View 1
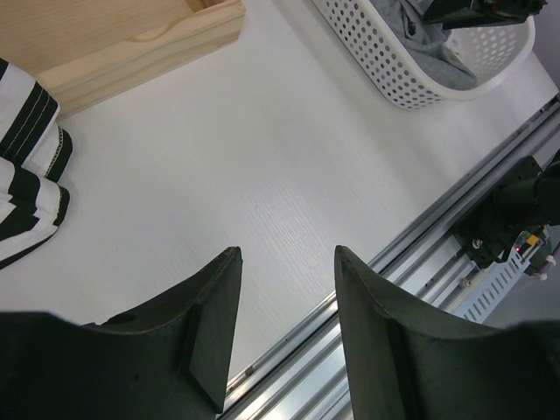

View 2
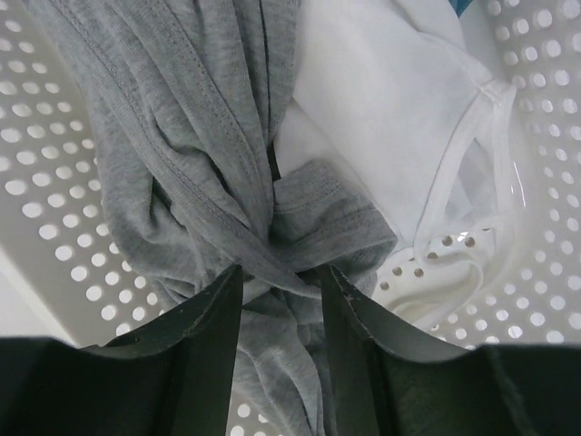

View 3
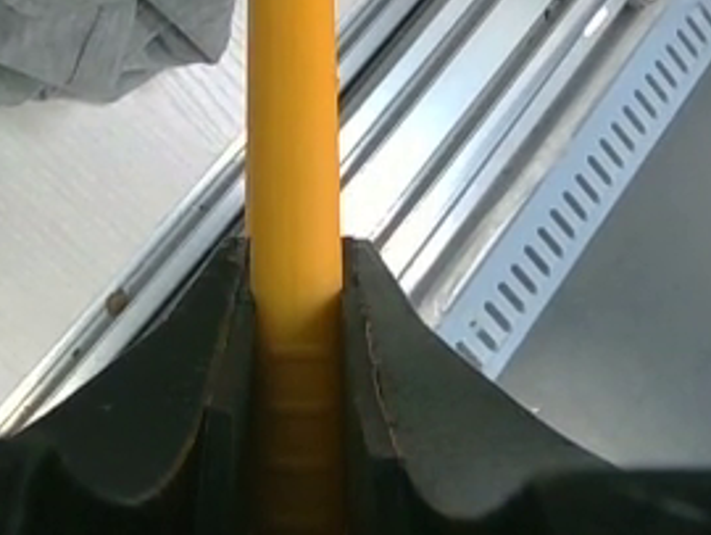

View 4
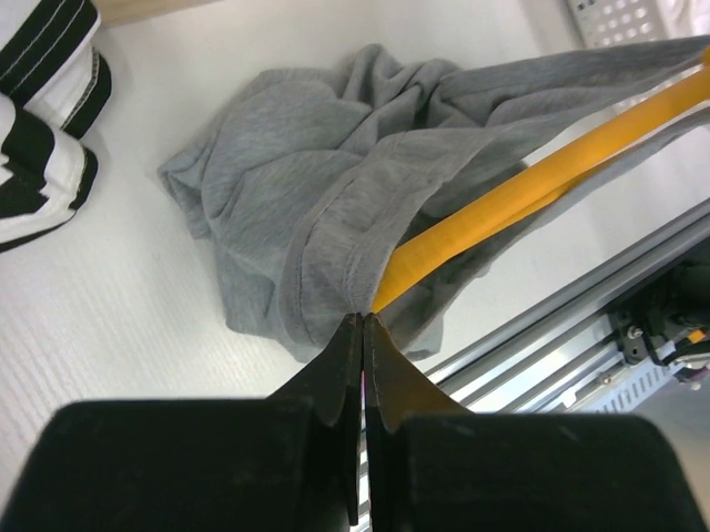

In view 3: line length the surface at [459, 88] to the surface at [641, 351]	0.159 m
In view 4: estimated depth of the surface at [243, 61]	0.281 m
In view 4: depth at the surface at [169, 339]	0.278 m
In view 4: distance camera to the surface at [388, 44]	0.316 m
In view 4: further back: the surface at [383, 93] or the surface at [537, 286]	The surface at [537, 286]
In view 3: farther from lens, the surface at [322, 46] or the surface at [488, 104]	The surface at [488, 104]
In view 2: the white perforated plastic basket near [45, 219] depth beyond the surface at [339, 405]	0.065 m
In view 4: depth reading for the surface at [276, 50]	0.288 m
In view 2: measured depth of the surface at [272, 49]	0.124 m
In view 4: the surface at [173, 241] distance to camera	0.275 m
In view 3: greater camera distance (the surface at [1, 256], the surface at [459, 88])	The surface at [459, 88]
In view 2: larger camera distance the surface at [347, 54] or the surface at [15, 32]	The surface at [15, 32]
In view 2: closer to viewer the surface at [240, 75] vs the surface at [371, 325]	The surface at [371, 325]
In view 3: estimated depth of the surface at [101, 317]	0.378 m
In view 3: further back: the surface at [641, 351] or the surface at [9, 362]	The surface at [641, 351]
